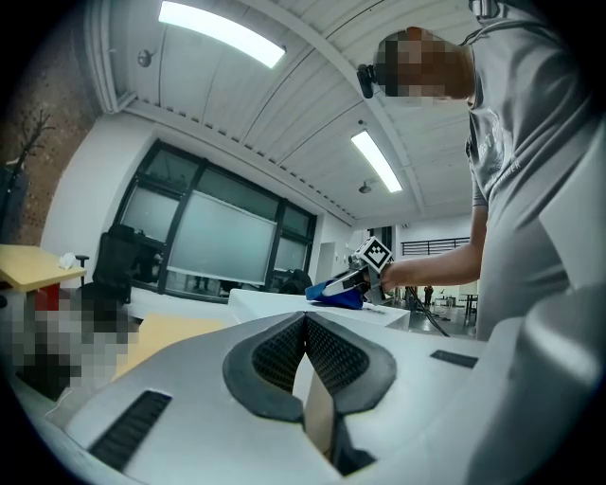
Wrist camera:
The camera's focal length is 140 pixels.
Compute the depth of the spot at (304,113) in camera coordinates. around 1.43m
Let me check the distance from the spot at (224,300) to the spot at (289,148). around 2.77m
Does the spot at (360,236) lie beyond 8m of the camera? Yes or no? no
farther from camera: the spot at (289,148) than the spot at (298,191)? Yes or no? no
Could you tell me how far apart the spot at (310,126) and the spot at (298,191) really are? around 1.37m
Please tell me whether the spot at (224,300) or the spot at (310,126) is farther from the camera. the spot at (224,300)
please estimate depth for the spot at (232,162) around 2.09m
